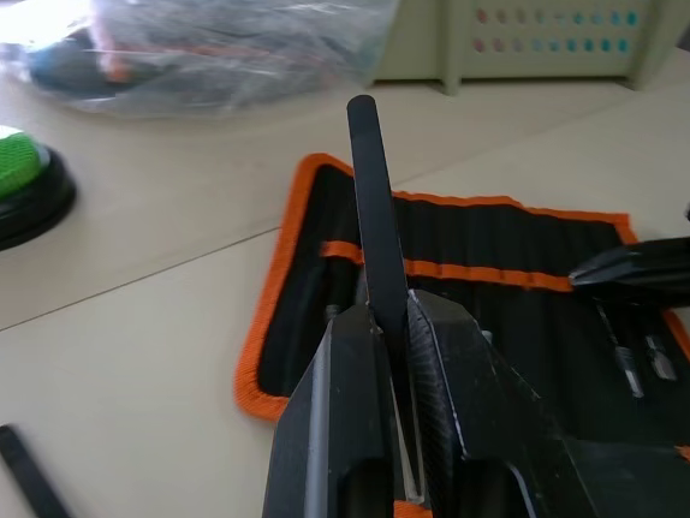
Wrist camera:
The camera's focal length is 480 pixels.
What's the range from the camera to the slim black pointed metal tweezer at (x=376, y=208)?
The depth is 110 millimetres.
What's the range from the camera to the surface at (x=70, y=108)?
The depth is 337 millimetres.
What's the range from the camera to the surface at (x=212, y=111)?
The depth is 334 millimetres.
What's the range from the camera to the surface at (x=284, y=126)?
The depth is 353 millimetres.
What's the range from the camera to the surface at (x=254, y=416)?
The depth is 177 millimetres.
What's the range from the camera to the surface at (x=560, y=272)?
The depth is 250 millimetres.
